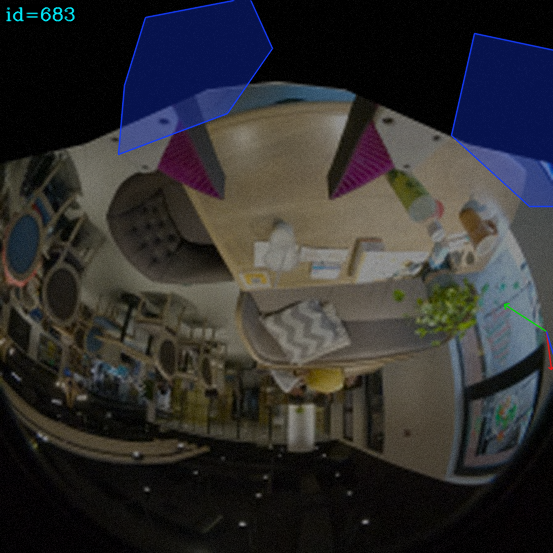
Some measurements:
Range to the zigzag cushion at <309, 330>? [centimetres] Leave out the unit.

135.2

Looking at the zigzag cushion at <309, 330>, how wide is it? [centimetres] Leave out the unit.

45.6

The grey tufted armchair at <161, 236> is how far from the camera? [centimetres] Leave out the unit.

85.0

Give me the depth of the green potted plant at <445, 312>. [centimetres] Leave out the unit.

55.3

